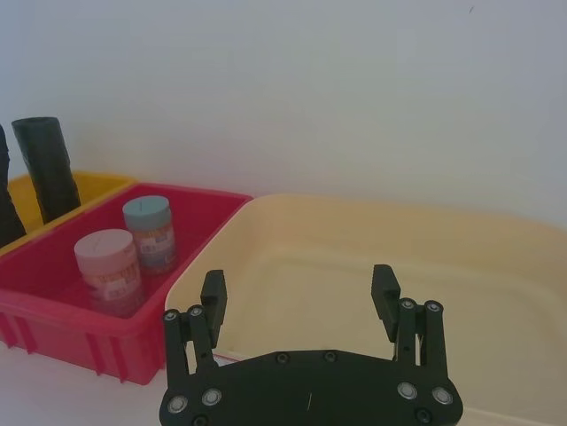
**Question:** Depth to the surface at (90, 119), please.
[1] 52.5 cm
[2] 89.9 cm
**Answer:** [1] 52.5 cm

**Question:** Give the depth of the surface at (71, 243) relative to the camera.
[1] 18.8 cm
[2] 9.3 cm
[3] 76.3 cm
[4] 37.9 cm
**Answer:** [4] 37.9 cm

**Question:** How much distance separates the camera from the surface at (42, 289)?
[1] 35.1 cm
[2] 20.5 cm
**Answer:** [1] 35.1 cm

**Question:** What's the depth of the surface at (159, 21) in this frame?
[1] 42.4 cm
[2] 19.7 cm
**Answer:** [1] 42.4 cm

